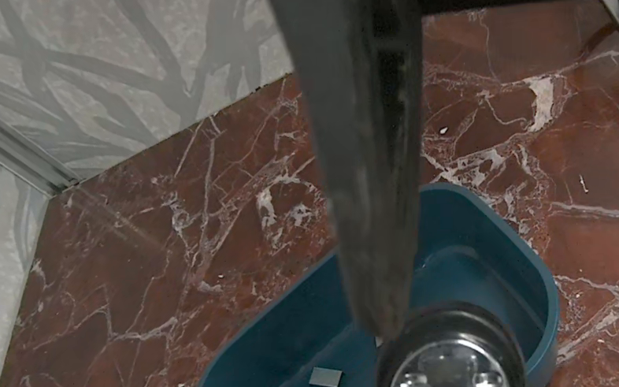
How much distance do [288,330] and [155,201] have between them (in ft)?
1.084

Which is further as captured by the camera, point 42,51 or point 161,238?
point 42,51

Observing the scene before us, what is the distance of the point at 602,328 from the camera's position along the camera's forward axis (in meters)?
0.311

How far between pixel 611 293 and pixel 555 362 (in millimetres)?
66

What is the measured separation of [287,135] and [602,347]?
16.06 inches

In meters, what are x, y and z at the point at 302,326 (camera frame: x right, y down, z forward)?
(-0.004, 0.095, 0.409)

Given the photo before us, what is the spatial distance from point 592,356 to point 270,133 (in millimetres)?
432

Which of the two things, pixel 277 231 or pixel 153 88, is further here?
pixel 153 88

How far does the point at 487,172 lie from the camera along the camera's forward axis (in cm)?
43.9

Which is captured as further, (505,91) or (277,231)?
(277,231)

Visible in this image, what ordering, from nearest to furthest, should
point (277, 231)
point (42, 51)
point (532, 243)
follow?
1. point (532, 243)
2. point (277, 231)
3. point (42, 51)

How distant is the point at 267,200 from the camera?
0.578 m

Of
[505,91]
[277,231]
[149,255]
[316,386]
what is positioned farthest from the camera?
[149,255]

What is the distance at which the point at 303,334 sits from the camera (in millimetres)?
411

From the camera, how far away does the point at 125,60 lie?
0.776 meters

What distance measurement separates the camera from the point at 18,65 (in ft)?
2.564

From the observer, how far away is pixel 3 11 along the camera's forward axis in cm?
73.9

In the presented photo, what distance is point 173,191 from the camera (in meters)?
0.678

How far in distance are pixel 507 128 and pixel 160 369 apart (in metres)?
0.376

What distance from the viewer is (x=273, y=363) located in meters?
0.414

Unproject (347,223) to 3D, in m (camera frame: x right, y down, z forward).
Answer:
(0.005, 0.004, 0.072)

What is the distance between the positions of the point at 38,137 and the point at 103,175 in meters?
0.128

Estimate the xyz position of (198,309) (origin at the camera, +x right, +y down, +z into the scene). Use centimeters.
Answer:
(-10.0, 10.6, 54.0)
